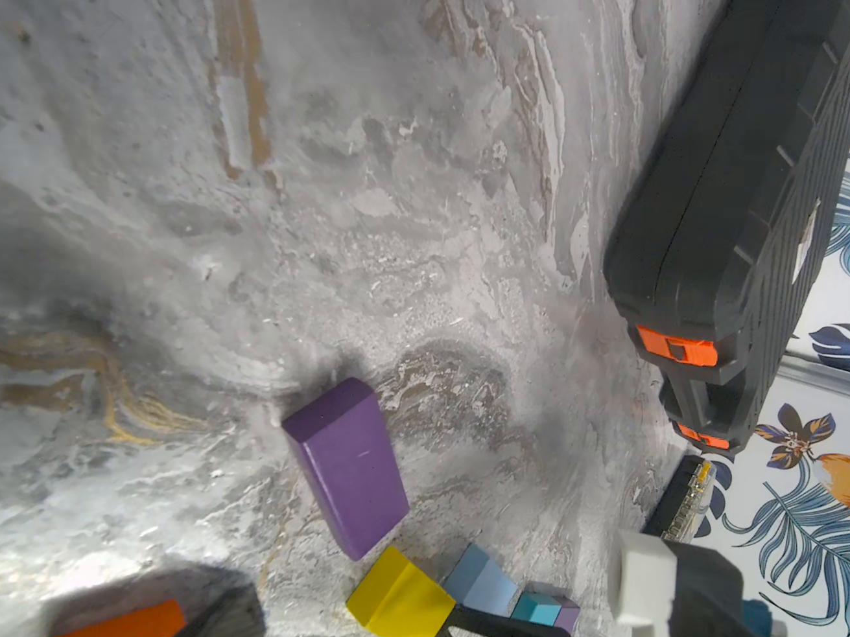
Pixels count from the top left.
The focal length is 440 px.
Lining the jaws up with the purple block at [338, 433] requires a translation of 0.041 metres to the left and 0.007 metres up.
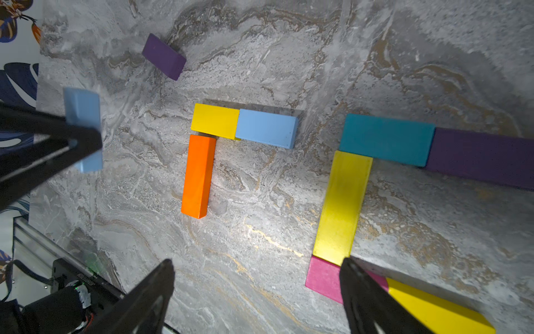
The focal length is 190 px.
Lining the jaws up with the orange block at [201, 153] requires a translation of 0.069 metres to the left and 0.001 metres up.
